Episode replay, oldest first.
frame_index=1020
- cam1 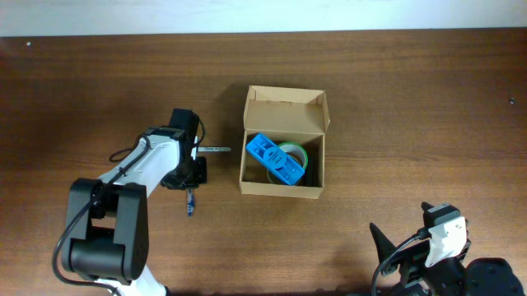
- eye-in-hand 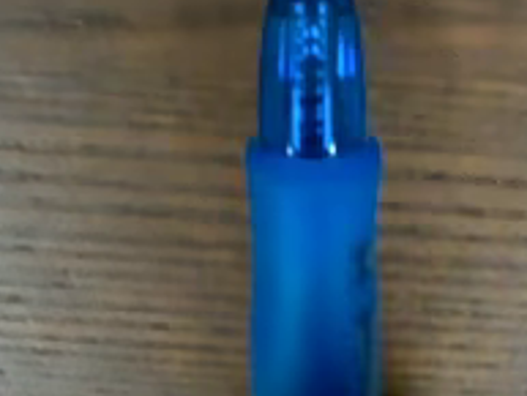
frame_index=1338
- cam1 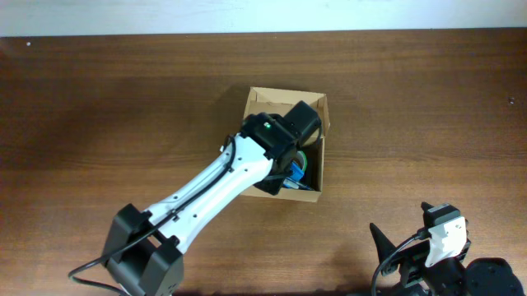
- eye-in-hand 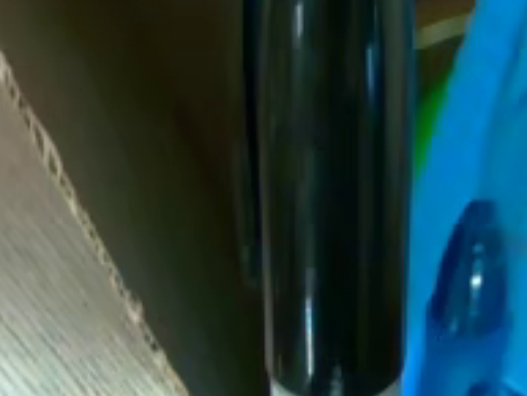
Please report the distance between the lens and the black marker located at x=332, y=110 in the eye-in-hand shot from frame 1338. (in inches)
Around 2.9 in.
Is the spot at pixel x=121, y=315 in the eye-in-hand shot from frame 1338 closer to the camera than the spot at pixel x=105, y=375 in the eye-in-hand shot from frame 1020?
No.
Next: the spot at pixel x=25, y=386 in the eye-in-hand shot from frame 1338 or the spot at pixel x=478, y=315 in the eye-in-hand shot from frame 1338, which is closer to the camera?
The spot at pixel x=478, y=315 in the eye-in-hand shot from frame 1338.
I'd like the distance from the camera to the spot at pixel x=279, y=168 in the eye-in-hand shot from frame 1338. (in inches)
Around 3.0 in.
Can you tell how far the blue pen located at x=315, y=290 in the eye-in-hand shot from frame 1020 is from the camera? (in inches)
Around 2.9 in.
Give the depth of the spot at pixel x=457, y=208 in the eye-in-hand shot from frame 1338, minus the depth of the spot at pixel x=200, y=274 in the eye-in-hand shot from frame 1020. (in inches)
1.3 in.
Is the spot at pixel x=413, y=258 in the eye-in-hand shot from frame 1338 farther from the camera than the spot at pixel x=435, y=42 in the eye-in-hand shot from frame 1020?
Yes.
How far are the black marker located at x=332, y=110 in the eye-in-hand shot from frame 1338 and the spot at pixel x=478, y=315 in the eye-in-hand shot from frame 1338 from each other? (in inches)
Around 2.4 in.
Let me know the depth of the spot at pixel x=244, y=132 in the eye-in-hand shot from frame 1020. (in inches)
Around 3.1 in.
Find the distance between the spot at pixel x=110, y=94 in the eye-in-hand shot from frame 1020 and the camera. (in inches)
Around 3.1 in.
